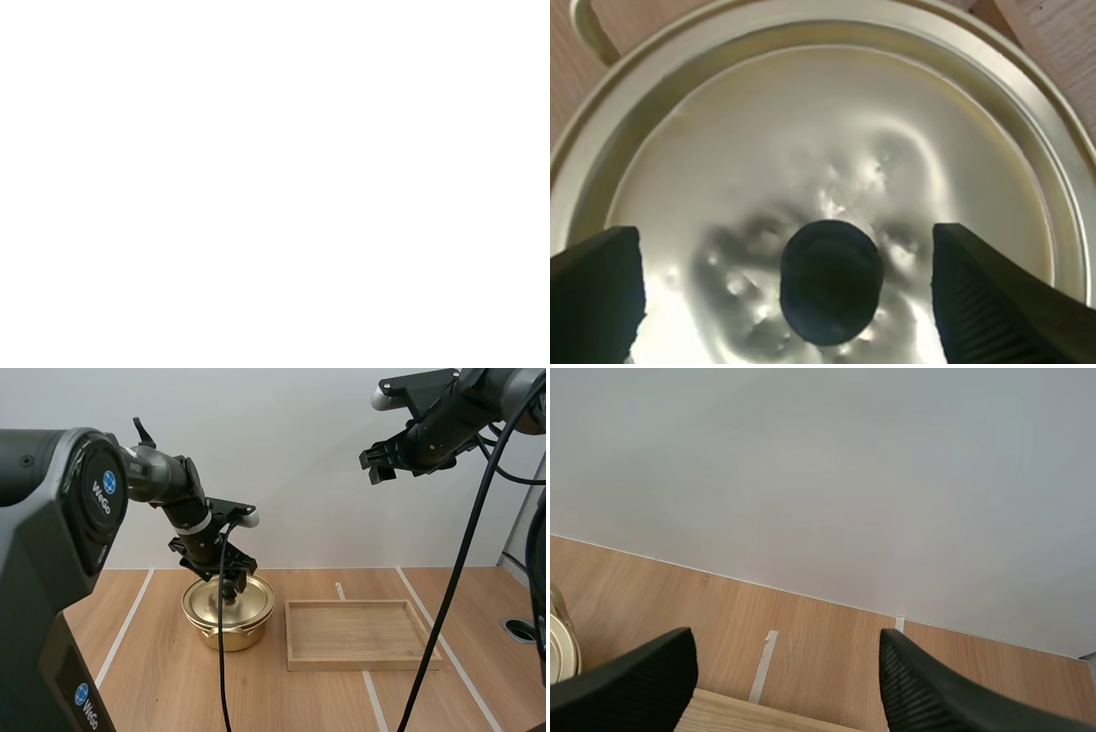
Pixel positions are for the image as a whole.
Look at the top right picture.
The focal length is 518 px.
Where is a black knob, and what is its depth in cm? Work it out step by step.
Position in the image: (829, 278)
Edge pixels: (831, 220), (831, 345)
Apparent size = 345 - 220 = 125 px
Actual size ~ 3.0 cm
Depth = focal length * actual size / apparent size = 518 * 3.0 / 125 = 12.4 cm
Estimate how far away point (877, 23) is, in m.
0.158
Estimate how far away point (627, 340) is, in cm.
10.7
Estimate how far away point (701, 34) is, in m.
0.153
